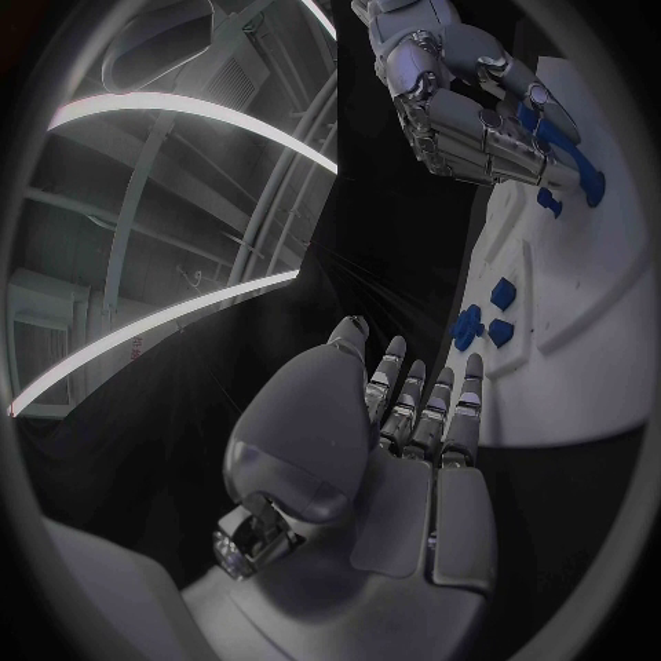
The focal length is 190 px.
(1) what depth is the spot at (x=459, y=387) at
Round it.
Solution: approximately 17 centimeters
